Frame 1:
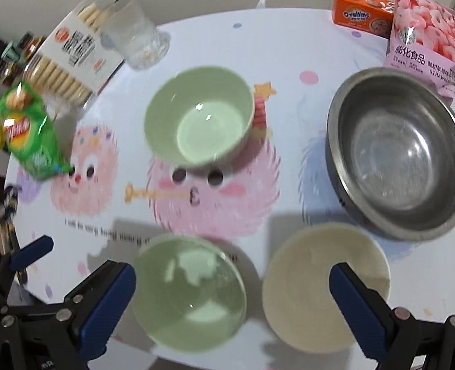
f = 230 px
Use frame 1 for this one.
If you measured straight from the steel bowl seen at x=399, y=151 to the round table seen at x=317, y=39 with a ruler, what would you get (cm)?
19.7 centimeters
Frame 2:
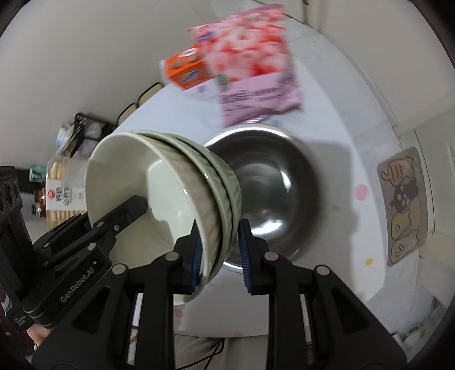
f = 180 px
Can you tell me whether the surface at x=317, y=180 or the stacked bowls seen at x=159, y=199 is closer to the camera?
the stacked bowls seen at x=159, y=199
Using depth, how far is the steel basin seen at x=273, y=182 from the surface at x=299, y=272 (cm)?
17.8 centimeters
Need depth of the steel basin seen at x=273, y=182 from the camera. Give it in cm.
23.7 centimeters
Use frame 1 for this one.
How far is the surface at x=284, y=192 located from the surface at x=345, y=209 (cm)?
7.0 centimeters
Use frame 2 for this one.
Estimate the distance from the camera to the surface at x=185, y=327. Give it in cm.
28.6 centimeters
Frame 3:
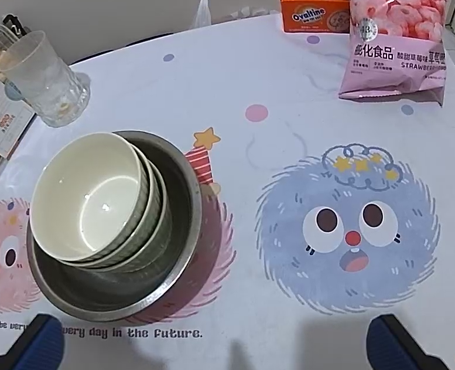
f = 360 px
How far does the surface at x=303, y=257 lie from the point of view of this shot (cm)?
31.9 centimeters
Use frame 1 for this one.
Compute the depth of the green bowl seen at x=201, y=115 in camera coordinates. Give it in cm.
28.0 centimeters
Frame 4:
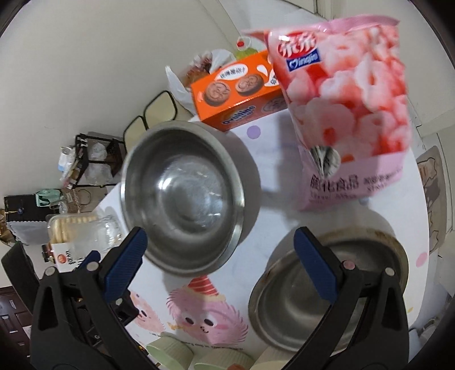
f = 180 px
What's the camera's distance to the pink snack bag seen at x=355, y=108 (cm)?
7.3 centimeters
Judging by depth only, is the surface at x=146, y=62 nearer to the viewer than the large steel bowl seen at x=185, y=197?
nope
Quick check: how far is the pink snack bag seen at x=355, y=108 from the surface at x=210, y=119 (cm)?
12.9 centimeters
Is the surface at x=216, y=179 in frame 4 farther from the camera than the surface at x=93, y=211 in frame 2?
yep
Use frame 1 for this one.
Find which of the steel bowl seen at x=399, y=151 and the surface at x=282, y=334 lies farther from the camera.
the steel bowl seen at x=399, y=151
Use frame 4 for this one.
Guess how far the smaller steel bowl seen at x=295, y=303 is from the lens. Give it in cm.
17.0 centimeters
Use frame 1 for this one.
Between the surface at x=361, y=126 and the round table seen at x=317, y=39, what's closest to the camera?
the surface at x=361, y=126
